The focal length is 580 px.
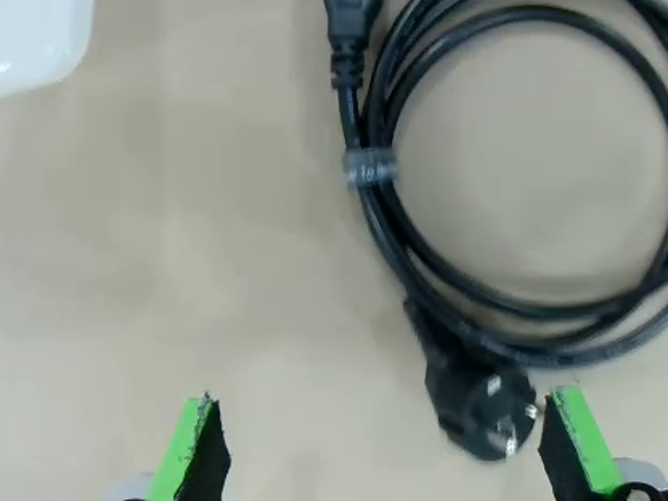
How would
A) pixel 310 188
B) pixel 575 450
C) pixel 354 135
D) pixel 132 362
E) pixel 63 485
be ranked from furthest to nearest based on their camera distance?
pixel 63 485 → pixel 132 362 → pixel 310 188 → pixel 354 135 → pixel 575 450

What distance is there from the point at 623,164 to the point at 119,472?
0.268m

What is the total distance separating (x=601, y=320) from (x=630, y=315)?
16 millimetres

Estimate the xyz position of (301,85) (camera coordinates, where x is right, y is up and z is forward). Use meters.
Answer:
(-0.013, 0.063, 0.216)

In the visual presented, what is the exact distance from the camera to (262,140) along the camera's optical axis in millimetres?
221

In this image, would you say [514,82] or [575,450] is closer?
[575,450]

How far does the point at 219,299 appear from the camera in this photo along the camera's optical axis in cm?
23.6

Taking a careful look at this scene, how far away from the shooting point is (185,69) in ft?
0.719

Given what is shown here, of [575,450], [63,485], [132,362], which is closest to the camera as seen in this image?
[575,450]

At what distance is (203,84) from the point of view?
21.9cm

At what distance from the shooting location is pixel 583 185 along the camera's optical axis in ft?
0.694

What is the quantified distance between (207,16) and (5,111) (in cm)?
10.4

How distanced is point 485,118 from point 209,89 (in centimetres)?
10.7

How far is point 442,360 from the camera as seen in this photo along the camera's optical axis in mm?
215

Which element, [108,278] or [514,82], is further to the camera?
[108,278]

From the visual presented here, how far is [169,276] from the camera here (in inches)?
9.30

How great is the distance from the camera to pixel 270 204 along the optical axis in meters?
0.226

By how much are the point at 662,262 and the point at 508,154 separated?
78 mm

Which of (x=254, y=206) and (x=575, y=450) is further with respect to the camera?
(x=254, y=206)

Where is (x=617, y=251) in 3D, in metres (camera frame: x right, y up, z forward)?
(0.114, 0.000, 0.215)

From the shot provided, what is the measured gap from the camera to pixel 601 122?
0.206m

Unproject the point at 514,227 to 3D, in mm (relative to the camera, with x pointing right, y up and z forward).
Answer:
(70, 9, 218)

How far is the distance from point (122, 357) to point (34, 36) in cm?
14.1
